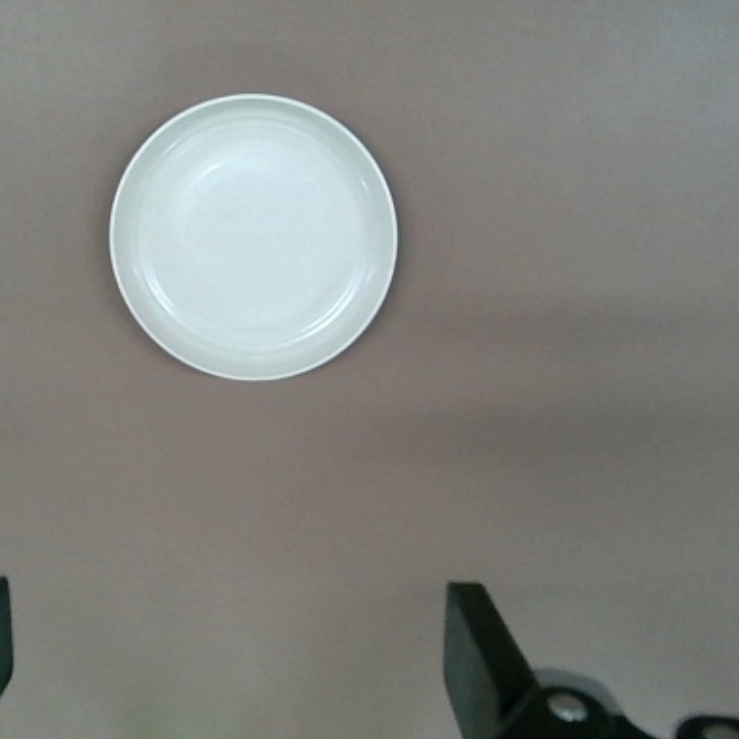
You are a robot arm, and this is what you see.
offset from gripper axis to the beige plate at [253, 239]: Left 7mm and up 81mm.
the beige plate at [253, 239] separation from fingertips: 386mm.
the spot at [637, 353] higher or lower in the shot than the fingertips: Higher.
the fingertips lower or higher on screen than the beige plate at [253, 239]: Lower.
